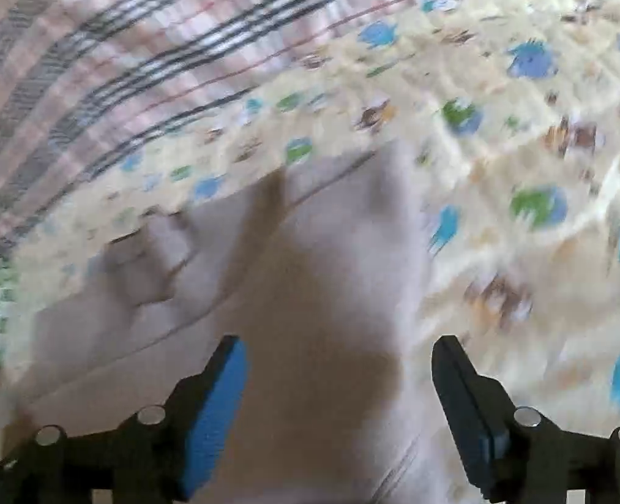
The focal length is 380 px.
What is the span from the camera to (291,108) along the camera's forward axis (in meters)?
0.310

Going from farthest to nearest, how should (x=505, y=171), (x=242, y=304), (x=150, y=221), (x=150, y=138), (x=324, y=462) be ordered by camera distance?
(x=150, y=138), (x=150, y=221), (x=242, y=304), (x=505, y=171), (x=324, y=462)

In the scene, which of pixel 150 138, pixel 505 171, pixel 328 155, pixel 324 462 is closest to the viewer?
pixel 324 462

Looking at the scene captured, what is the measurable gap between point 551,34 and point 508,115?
0.265ft

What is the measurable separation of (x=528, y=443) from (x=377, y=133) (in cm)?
20.7

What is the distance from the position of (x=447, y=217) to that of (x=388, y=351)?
0.246 feet

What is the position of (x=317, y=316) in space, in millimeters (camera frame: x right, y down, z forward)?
(4, 32, 188)

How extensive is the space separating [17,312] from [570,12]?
0.888 metres

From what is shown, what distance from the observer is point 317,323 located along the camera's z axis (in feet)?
0.612

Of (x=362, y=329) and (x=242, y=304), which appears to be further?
(x=242, y=304)

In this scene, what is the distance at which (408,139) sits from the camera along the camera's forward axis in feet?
0.711

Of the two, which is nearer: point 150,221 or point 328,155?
point 328,155

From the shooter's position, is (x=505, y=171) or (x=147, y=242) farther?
(x=147, y=242)

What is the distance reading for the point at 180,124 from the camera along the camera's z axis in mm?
407

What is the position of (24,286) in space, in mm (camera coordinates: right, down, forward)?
(-541, 66, 559)

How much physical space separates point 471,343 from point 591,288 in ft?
0.193

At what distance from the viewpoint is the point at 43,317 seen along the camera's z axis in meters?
0.365

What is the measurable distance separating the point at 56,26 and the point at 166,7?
0.141 m

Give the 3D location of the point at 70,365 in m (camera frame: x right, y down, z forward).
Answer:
(-0.254, 0.119, 0.327)

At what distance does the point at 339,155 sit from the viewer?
9.55 inches

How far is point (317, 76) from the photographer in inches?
12.09

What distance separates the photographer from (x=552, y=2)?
0.663ft

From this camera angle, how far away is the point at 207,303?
0.888 feet
